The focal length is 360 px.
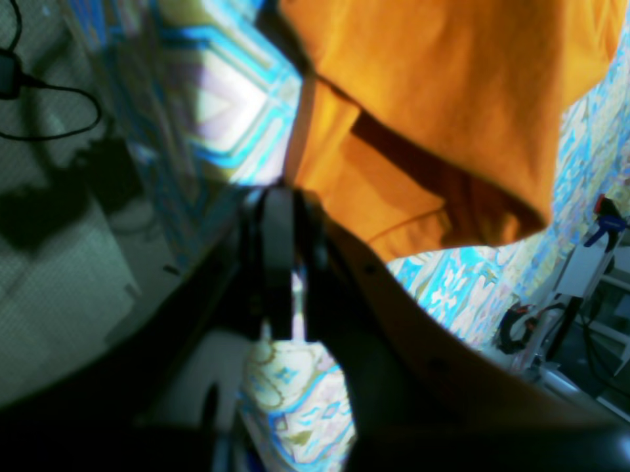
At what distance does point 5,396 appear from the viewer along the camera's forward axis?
2.503 feet

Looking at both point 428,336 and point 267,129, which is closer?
point 428,336

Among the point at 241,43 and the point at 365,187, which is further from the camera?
the point at 365,187

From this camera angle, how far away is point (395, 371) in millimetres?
62

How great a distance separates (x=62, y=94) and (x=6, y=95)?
5.16 inches

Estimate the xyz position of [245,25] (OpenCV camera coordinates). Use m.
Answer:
(-0.017, -0.052, 0.087)

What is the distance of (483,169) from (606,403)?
1445 millimetres

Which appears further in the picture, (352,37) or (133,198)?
(133,198)

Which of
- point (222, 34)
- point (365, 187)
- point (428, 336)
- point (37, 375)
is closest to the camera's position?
point (428, 336)

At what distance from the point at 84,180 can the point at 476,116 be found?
79.5 cm

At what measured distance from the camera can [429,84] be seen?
0.13 metres

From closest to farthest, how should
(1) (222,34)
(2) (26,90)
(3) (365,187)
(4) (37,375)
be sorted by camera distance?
(1) (222,34), (3) (365,187), (2) (26,90), (4) (37,375)

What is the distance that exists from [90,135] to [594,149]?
839mm

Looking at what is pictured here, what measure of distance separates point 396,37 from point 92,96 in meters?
0.75

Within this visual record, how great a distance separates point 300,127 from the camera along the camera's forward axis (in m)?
0.10

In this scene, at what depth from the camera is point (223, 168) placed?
104 millimetres

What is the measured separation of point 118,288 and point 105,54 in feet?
2.87

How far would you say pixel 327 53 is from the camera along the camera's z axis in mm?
102

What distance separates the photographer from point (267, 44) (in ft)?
0.31

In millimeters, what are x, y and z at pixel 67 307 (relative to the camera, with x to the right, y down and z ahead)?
(-576, 167, 789)

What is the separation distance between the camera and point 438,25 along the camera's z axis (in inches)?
5.01

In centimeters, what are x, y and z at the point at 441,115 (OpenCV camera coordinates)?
(4.5, -4.3, 13.2)

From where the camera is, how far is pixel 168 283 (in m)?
0.96
